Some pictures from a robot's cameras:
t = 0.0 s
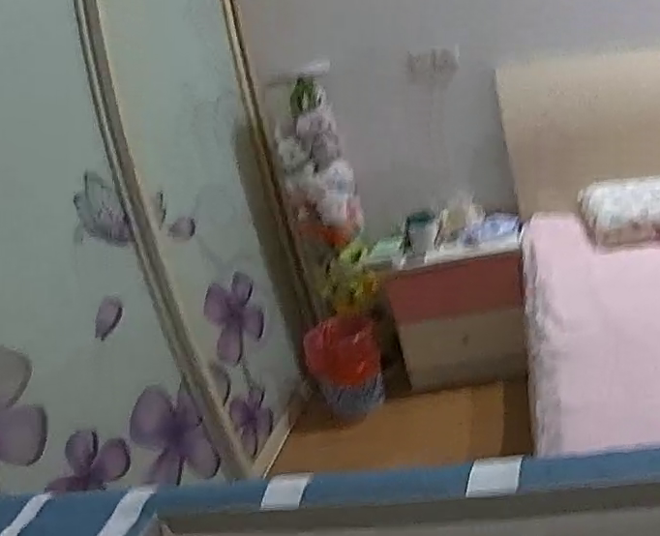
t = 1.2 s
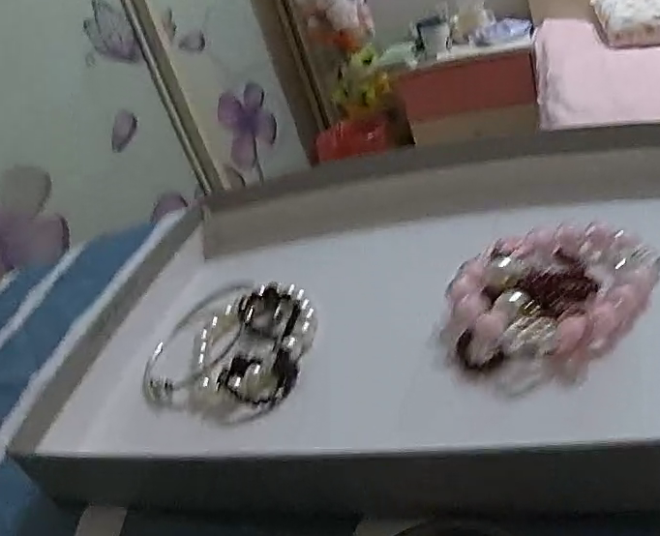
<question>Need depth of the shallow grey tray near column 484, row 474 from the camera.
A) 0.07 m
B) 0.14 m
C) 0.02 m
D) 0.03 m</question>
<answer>B) 0.14 m</answer>
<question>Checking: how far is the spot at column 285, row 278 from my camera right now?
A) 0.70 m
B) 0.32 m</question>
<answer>B) 0.32 m</answer>
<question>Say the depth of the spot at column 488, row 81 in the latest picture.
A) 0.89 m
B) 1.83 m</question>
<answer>B) 1.83 m</answer>
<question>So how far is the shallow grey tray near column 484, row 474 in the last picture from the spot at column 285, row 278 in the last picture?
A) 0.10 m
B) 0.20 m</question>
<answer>B) 0.20 m</answer>
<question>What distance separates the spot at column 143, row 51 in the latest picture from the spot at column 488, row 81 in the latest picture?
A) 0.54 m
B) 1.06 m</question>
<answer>B) 1.06 m</answer>
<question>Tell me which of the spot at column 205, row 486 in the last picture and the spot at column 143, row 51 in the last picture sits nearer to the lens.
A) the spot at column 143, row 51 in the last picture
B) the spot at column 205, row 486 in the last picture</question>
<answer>B) the spot at column 205, row 486 in the last picture</answer>
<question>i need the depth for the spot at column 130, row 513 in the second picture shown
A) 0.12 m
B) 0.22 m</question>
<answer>B) 0.22 m</answer>
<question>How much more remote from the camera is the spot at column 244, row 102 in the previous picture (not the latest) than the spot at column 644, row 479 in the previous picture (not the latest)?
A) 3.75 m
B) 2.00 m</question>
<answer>B) 2.00 m</answer>
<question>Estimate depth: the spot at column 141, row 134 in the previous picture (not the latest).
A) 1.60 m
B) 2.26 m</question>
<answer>A) 1.60 m</answer>
